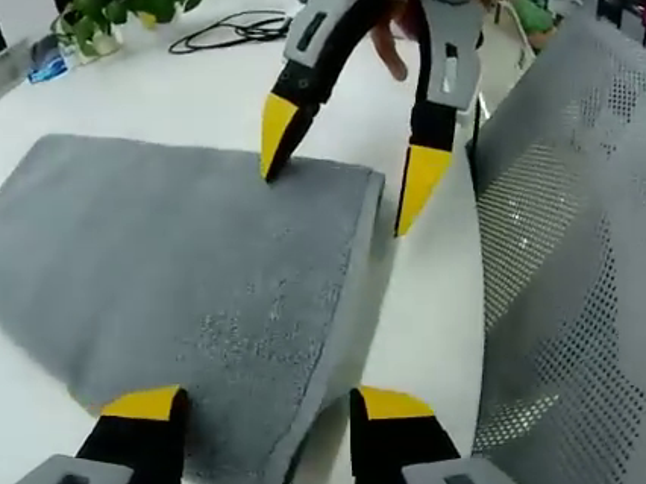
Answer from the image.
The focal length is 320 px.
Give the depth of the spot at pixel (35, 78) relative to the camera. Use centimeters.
52.5 centimeters.

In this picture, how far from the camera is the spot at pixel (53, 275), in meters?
About 0.142 meters.

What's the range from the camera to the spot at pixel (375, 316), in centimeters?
I'd say 15.9 centimeters.

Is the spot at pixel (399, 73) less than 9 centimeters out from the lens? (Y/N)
N.

